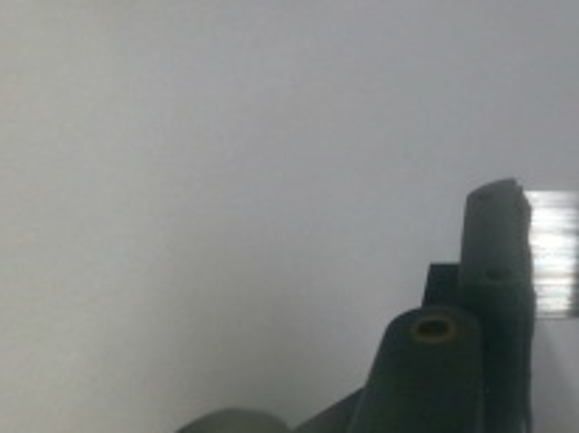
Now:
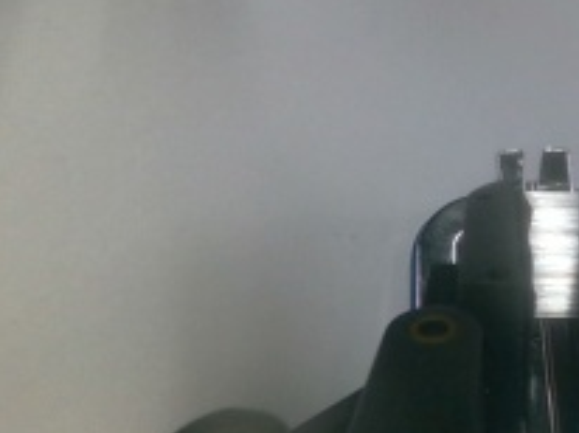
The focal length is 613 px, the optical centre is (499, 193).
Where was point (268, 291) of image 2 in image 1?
out of view
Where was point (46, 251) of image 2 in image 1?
[378, 7]
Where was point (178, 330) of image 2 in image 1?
[513, 30]
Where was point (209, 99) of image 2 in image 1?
out of view
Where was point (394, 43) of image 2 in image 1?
out of view
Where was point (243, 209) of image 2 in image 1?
out of view
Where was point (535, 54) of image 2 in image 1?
out of view
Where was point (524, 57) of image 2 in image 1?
out of view
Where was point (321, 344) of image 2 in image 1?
out of view
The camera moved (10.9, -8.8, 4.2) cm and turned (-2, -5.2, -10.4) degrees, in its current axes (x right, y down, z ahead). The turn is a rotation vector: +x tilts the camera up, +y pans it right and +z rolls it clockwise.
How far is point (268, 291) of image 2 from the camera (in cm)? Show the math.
Match in image 1: out of view, so can't triangulate
Depth by eye ≈ 15.2 cm
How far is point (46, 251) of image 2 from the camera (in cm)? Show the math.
Match in image 1: (378, 7)
Lens distortion: small
Without the rotation = (378, 7) rotated by (2, 5.2, 10.4) degrees = (471, -28)
Shift in x = 471 − 46 = 425 px
Pixels from centre = 471 − 499 = -28 px
Depth = (focal length × move right − pixels from centre × move ahead) / shift = (613 × 10.9 − (-28) × 4.2) / 425 = (6681.7 − (-117.6)) / 425 = 6799.3 / 425 = 16.0 cm
